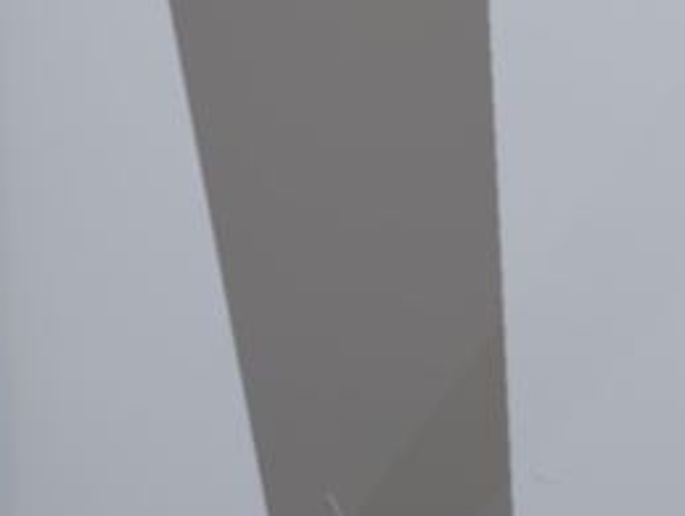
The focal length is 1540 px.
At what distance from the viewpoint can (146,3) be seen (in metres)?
0.085

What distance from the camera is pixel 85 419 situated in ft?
0.361

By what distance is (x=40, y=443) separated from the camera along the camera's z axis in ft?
0.370

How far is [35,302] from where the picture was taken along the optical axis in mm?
103
